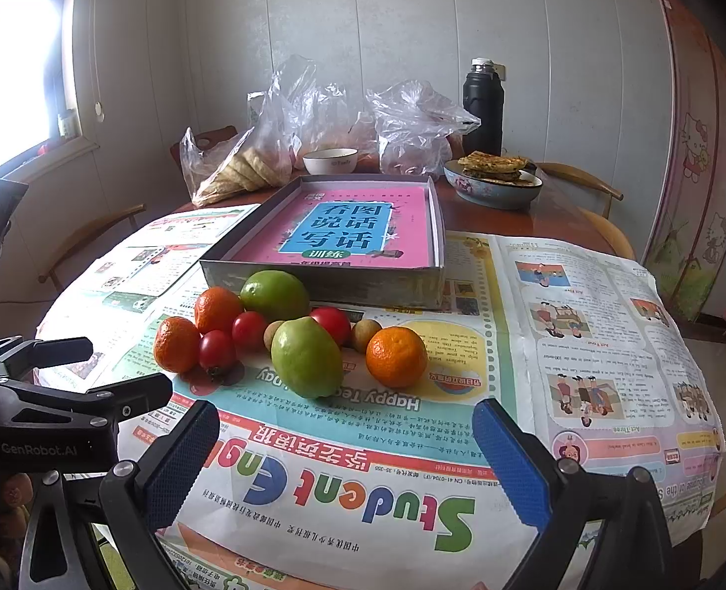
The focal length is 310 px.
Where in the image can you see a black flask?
(482, 106)

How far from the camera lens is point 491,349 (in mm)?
213

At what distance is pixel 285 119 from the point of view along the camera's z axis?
1.856 ft

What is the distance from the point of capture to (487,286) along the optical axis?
10.99 inches

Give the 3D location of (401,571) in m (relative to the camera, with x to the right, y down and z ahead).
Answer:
(0.020, 0.124, 0.095)

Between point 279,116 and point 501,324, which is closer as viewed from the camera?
point 501,324

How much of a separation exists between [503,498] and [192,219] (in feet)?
1.957

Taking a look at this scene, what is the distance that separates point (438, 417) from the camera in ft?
0.554

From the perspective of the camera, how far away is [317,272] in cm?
24.3

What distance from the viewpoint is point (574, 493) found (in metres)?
0.050

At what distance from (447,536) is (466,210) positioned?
439 mm

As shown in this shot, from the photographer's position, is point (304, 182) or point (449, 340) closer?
point (449, 340)

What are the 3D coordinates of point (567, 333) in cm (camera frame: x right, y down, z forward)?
(17.9, 3.1, 22.1)

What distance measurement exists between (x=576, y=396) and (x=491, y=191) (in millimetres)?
351

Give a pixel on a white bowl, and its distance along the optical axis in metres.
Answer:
(329,160), 0.547 metres

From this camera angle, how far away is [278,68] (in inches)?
20.23

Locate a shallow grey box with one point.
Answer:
(331,284)

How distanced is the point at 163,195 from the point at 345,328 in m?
1.341

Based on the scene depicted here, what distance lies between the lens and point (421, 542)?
107 mm

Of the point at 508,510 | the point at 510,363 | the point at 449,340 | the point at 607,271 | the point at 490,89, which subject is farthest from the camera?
the point at 490,89
